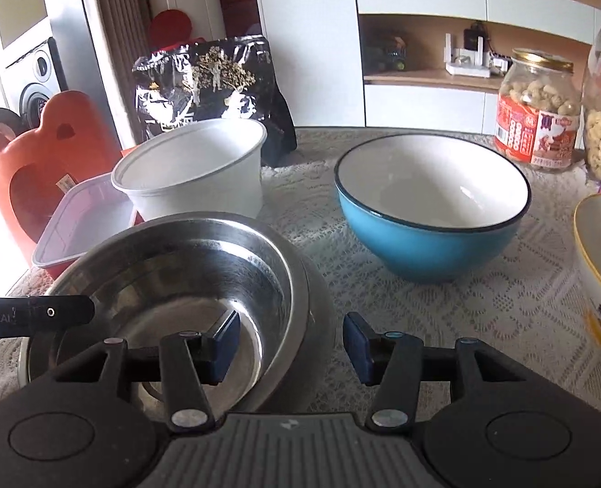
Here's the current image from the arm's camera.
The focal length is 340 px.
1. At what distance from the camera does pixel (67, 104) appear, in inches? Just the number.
17.9
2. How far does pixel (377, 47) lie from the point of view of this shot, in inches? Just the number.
55.3
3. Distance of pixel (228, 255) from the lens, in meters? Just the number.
0.175
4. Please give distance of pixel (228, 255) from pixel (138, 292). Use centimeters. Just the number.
5.9
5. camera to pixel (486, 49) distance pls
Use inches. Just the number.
54.2
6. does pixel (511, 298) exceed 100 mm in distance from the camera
yes
